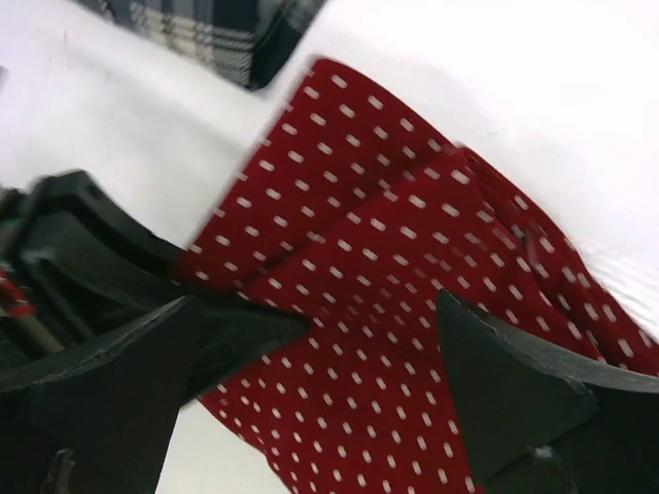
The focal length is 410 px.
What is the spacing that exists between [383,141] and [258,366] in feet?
0.470

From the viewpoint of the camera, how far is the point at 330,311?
211 millimetres

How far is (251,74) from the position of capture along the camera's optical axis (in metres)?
0.235

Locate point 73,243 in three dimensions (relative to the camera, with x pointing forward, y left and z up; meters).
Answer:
(0.132, 0.085, 0.002)

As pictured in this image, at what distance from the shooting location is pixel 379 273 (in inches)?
7.70

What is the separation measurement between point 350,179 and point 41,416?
145mm

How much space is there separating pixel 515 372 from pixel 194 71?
0.865 feet

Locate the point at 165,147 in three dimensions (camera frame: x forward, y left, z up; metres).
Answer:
(0.277, 0.114, 0.070)

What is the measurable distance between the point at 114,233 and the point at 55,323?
40mm

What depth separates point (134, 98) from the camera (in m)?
0.284

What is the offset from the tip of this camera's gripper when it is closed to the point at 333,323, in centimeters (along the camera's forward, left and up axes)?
(7.1, -0.6, -2.0)

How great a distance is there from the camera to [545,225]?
0.620 ft

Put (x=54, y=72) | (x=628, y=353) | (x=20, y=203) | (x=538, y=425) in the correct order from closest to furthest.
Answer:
1. (x=538, y=425)
2. (x=20, y=203)
3. (x=628, y=353)
4. (x=54, y=72)

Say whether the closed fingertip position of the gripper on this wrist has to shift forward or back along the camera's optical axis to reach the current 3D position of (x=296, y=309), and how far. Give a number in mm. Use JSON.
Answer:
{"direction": "forward", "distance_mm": 52}

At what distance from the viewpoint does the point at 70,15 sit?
0.301 metres

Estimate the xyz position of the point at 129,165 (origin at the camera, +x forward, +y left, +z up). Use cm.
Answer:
(28.9, 14.5, 6.1)

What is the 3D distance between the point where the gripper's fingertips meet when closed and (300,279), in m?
0.046

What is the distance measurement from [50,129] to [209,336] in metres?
0.254

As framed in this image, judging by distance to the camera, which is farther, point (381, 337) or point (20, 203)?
point (381, 337)

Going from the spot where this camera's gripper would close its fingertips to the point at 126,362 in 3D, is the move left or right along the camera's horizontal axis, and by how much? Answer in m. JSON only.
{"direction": "left", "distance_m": 0.043}

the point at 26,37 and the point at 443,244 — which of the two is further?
the point at 26,37

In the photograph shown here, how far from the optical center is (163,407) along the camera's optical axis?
0.380ft

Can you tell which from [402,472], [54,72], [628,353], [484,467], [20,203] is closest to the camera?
[484,467]

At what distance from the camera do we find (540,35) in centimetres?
19.5

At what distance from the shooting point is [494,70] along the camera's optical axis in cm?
20.3

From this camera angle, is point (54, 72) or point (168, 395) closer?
point (168, 395)

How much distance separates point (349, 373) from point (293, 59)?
0.186m
